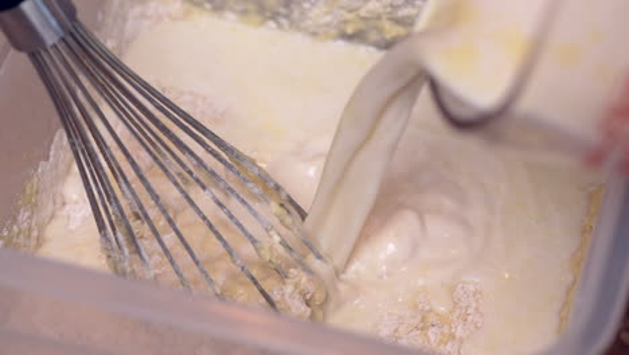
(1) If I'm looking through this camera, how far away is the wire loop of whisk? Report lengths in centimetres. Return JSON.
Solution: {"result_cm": 41.5}
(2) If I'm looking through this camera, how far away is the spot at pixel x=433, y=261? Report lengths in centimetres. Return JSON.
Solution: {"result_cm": 43.7}
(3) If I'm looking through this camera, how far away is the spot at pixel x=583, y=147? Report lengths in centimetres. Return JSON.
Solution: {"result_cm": 30.8}
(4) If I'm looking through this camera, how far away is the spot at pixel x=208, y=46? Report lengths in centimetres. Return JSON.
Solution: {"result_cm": 51.2}
